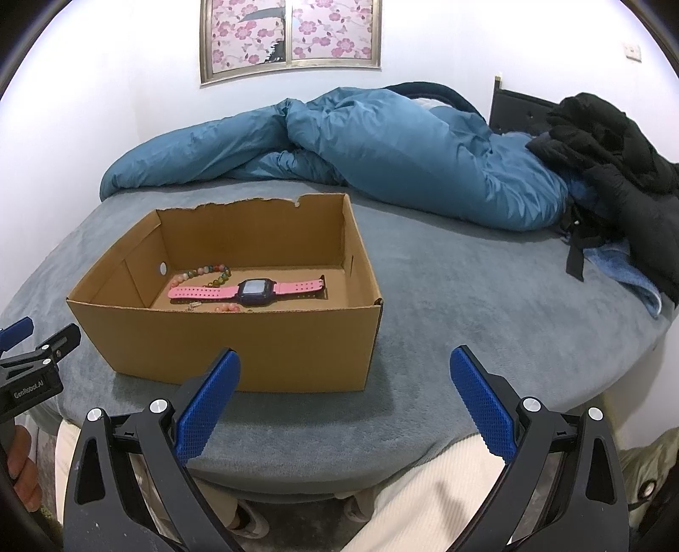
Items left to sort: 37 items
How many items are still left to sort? There are 37 items left to sort.
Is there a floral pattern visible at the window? Yes, the window shows a pattern of pink flowers.
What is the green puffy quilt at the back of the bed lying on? The quilt is blue, and it's on the bed.
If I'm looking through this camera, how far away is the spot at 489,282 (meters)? Roughly 0.370 meters.
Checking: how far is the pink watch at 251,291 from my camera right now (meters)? Roughly 0.311 meters.
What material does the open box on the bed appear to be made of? The box appears to be made of cardboard.
